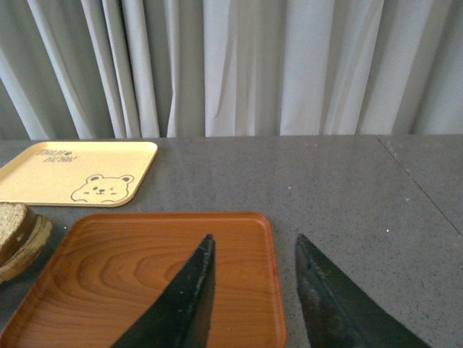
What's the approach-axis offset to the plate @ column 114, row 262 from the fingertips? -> Approximately 20.8 cm.
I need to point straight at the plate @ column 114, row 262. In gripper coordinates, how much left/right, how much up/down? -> 17.0 cm to the left / 23.1 cm down.
